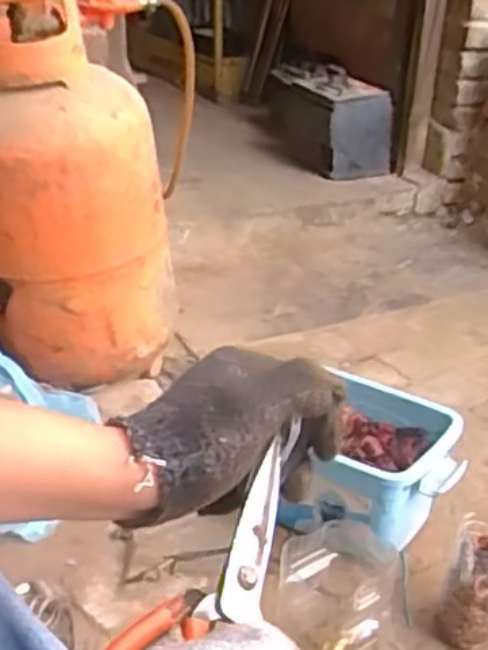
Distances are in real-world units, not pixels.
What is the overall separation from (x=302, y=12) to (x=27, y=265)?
1.566 m

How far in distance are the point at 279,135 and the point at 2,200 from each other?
1218 millimetres

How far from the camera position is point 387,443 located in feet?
3.375

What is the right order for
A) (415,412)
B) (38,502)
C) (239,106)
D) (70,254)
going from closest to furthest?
(38,502)
(415,412)
(70,254)
(239,106)

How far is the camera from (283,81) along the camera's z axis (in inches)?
86.74

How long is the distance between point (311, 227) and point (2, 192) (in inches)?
34.51

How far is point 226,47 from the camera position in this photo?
2690mm

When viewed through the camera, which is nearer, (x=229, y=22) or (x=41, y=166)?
(x=41, y=166)

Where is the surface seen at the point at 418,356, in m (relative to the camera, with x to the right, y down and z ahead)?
(0.315, 0.056, 1.447)

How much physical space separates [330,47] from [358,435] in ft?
5.116

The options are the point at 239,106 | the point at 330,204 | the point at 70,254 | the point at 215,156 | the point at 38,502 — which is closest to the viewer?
the point at 38,502

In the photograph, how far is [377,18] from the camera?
6.856ft

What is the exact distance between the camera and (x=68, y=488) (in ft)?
1.142

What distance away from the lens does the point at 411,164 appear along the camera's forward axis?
2008mm

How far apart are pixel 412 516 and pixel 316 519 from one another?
0.117 metres

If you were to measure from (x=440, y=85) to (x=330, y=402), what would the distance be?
169.9 cm

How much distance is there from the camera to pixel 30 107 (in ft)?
3.612

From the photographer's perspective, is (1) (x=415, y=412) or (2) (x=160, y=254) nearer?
(1) (x=415, y=412)

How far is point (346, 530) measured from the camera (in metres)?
0.941

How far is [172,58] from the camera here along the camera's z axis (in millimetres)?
2820

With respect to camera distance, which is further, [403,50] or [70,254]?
[403,50]

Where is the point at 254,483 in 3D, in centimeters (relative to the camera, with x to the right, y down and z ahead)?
(0.5, 7.7, 38.6)

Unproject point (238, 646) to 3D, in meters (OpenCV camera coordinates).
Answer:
(-0.002, 0.122, 0.298)
